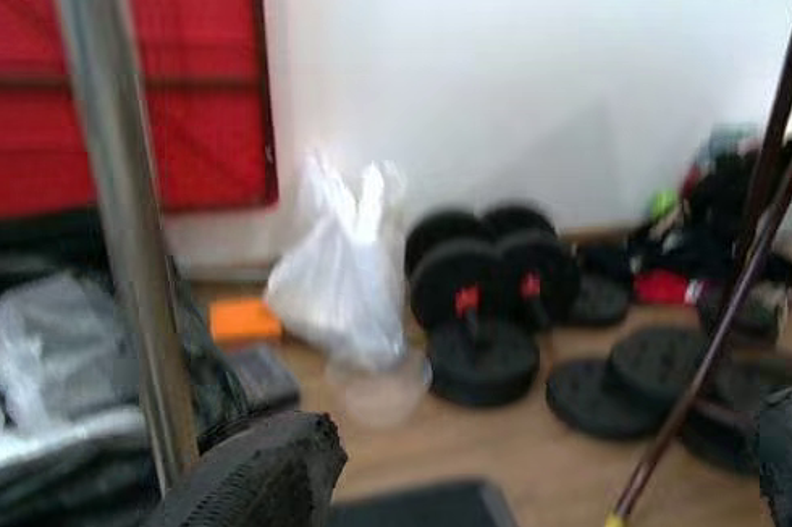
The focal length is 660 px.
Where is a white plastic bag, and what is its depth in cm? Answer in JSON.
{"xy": [333, 293], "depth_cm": 114.9}
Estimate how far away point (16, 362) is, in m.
0.707
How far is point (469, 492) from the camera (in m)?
0.935
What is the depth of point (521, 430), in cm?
106.1
